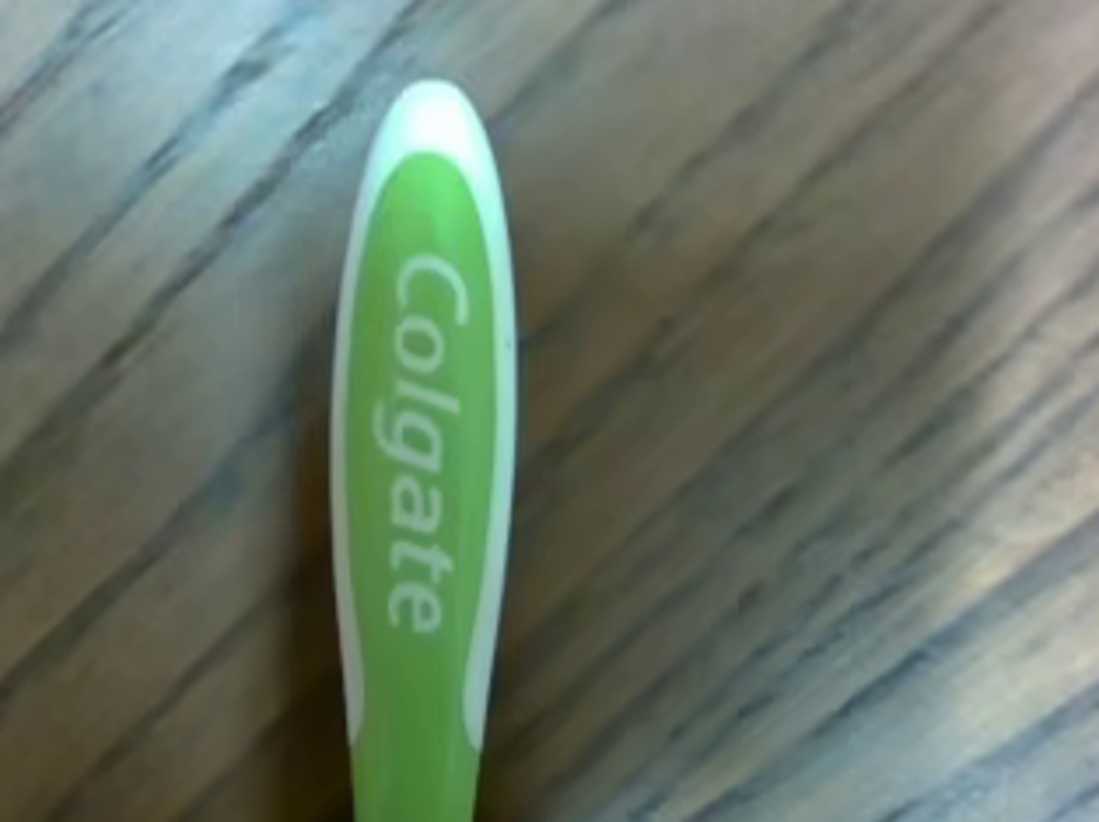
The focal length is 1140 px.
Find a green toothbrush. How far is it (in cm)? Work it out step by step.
Pixel: (428, 334)
Endpoints: (340, 606), (498, 611)
Span in the image = √((498 - 340)² + (611 - 606)²) = 158 px
Real span ≈ 1.2 cm
Depth = focal length × real span / span in the image = 1140 × 1.2 / 158 = 8.7 cm
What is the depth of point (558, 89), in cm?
8.5
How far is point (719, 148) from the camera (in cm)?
8.5
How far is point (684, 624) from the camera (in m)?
0.093
